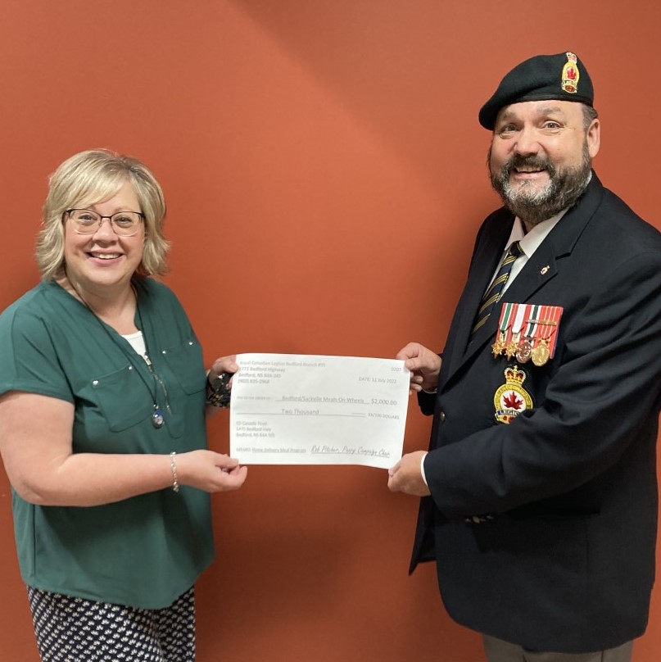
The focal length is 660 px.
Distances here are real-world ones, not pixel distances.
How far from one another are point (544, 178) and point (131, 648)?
1355 millimetres

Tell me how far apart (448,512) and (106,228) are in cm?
93

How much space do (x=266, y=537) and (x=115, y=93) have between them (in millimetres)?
1334

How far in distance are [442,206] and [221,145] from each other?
63 centimetres

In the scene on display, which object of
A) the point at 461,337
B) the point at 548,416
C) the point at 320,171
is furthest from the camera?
the point at 320,171

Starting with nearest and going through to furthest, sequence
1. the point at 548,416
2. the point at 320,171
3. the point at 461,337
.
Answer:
the point at 548,416 → the point at 461,337 → the point at 320,171

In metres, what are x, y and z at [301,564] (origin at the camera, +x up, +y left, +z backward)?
(-0.72, 0.09, -2.03)

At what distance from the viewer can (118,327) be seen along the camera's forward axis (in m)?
1.45

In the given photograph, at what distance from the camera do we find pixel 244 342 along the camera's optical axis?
188 centimetres

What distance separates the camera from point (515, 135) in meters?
1.46

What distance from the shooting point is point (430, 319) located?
191 centimetres

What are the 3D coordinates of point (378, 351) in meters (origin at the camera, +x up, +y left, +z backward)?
(-0.06, -0.14, -1.91)

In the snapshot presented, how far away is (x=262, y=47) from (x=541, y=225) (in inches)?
34.6

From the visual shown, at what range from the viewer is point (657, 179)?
73.4 inches

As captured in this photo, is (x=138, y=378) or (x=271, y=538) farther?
(x=271, y=538)

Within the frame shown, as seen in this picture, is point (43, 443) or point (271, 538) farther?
point (271, 538)

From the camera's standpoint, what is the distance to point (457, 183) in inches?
72.5

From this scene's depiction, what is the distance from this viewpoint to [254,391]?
60.5 inches

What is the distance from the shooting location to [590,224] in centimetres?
136

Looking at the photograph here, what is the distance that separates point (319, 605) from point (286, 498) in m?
0.38

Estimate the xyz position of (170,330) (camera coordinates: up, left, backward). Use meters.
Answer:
(0.00, 0.38, -1.55)

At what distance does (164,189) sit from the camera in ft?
5.80

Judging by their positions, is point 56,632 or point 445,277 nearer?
point 56,632
